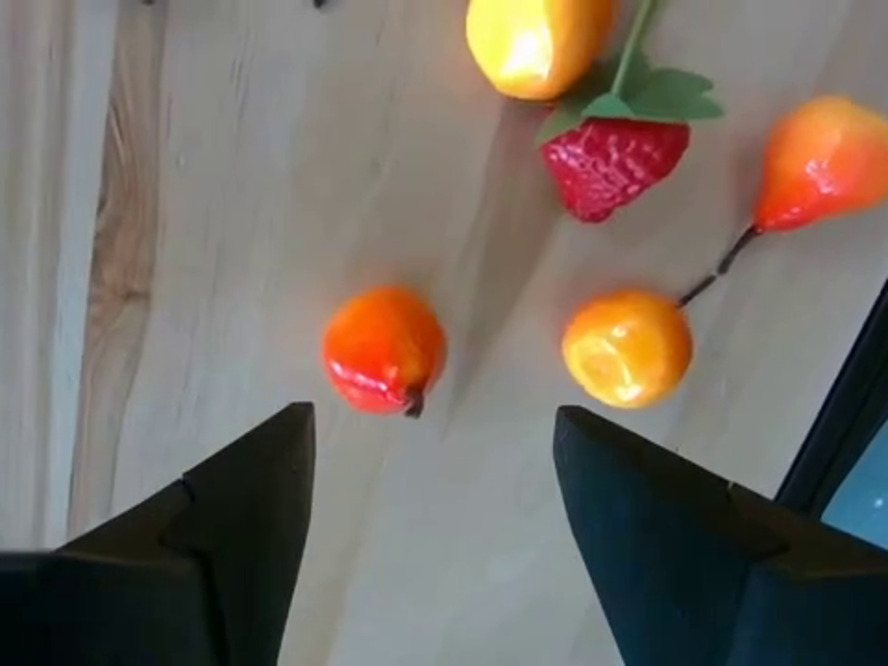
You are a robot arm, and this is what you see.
In the camera view, does sliding the orange fruit @ (385, 348) away from the strawberry @ (613, 158) mean moving it left or right?
Answer: Left
Could the gripper sweep through the whole left half of the photo and hit the strawberry @ (613, 158)?
Answer: No
